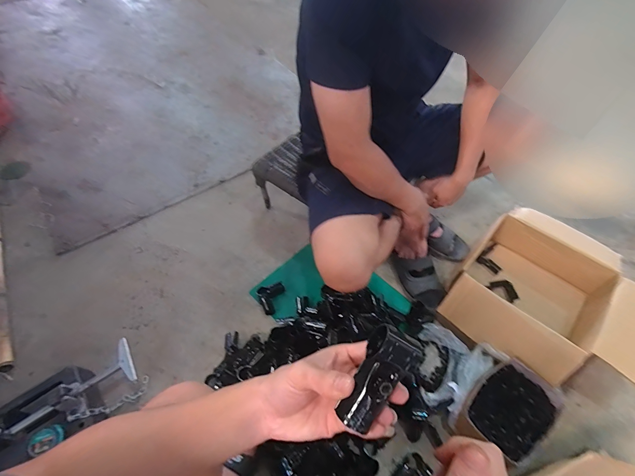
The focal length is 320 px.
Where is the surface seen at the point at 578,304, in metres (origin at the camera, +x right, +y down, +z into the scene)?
(0.715, 0.181, 0.875)

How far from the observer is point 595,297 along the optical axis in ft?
2.78

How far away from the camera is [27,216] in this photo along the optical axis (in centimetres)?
107.2

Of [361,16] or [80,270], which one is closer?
[361,16]

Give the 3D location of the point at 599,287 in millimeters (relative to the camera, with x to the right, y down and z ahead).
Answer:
(750, 130, 849)

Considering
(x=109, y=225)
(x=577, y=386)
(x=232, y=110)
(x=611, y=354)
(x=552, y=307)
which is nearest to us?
(x=611, y=354)

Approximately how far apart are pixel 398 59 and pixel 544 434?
82.3 centimetres

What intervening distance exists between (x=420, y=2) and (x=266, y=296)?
74.4 cm

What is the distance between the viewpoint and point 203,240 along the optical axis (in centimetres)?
105.1

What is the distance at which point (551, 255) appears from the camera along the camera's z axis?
0.92 m

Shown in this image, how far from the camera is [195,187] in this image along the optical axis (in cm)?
118.2

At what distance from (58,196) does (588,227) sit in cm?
182.1

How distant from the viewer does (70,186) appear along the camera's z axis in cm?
115.6

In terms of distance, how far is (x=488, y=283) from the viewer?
0.95 metres

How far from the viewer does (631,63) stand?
4.282 feet

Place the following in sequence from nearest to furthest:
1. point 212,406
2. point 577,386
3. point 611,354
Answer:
point 212,406 → point 611,354 → point 577,386

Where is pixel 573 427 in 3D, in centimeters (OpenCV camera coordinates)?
(59.7, 44.2, 74.7)

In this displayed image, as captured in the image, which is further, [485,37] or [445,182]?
[445,182]

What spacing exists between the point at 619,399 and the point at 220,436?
0.98m

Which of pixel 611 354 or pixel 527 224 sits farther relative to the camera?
pixel 527 224

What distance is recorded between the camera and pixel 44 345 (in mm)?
843

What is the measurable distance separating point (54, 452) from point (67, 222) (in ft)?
3.25

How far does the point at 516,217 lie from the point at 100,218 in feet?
4.37
